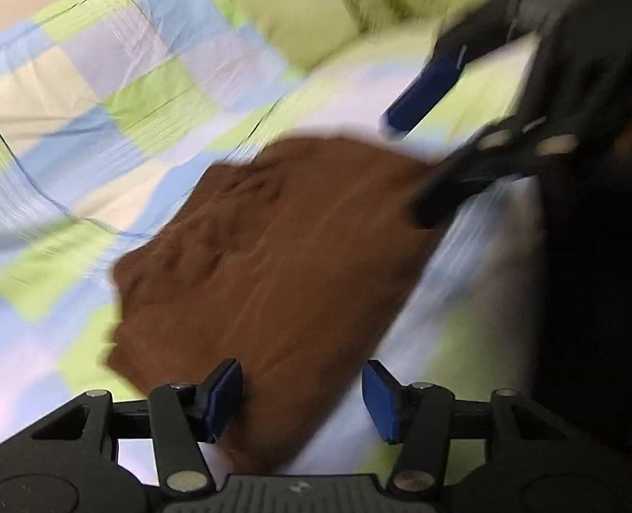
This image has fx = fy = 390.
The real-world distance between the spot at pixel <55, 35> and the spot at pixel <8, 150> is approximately 9in.
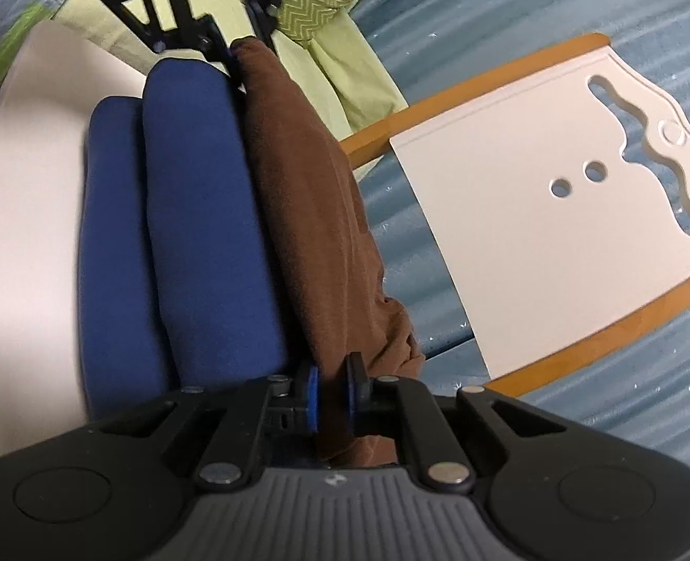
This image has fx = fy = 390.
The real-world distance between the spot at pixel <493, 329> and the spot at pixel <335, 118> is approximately 26in.
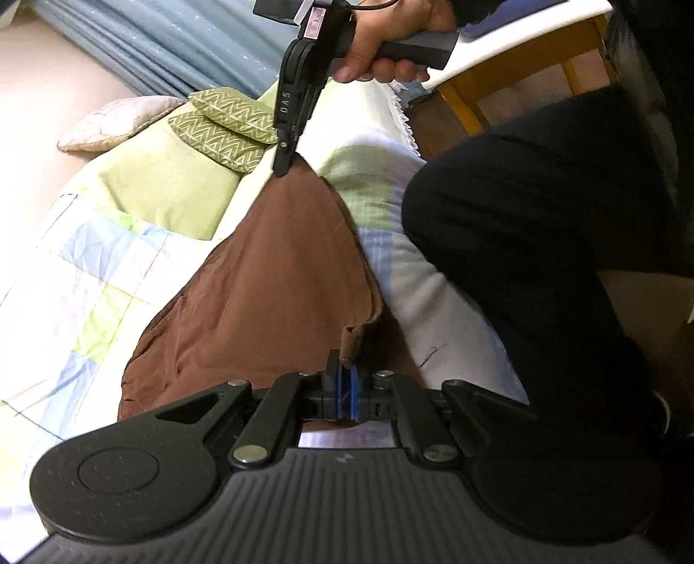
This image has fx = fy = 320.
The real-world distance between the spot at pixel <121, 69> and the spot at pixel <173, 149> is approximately 33in.
